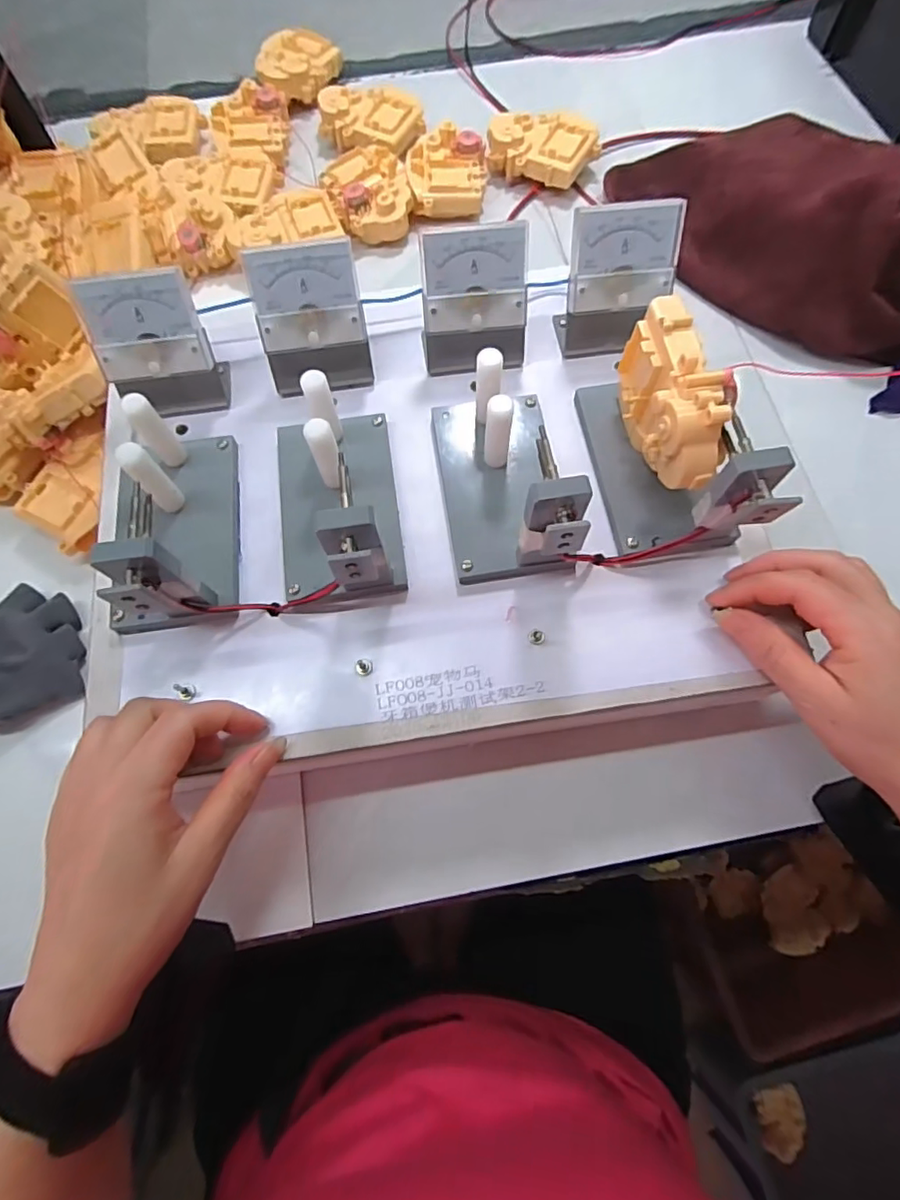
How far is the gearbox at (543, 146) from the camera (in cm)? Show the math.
Edges: (486, 151), (599, 151)
Real size ≈ 10.4 cm
Apparent size = 599 - 486 = 113 px
Focal length ≈ 560 px
Depth = focal length · real size / apparent size = 560 · 10.4 / 113 = 51.5 cm
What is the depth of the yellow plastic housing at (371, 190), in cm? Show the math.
Edges: (369, 146), (369, 247)
Real size ≈ 9.1 cm
Apparent size = 247 - 146 = 101 px
Depth = focal length · real size / apparent size = 560 · 9.1 / 101 = 50.5 cm
